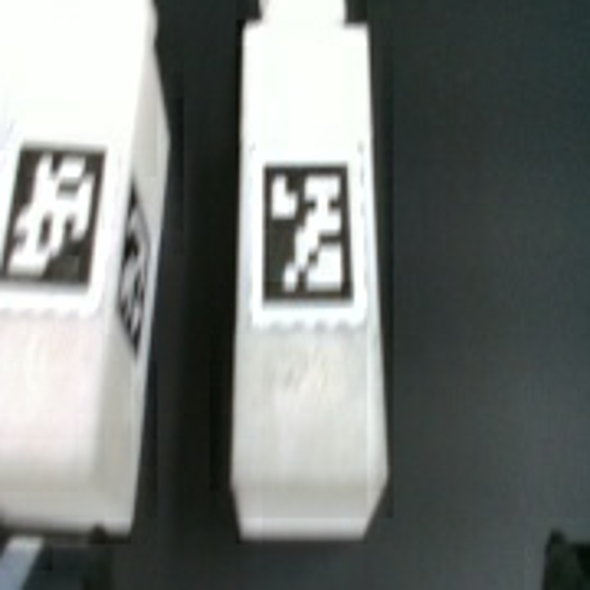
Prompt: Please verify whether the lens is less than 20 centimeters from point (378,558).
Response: Yes.

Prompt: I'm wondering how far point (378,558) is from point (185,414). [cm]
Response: Approximately 5 centimeters.

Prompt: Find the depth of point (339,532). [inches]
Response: Approximately 5 inches.

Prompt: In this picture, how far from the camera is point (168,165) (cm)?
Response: Approximately 15 centimeters.

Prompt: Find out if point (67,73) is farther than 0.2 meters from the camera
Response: No.

